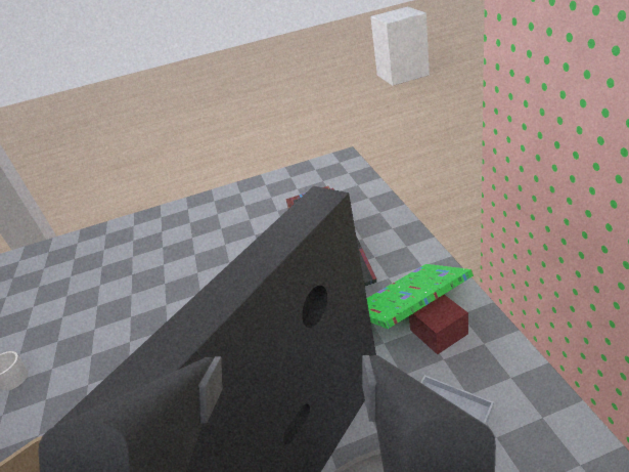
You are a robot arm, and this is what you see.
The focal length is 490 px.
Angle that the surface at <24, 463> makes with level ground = 90°
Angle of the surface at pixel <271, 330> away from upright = 0°
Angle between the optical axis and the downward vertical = 54°
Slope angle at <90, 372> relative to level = 0°
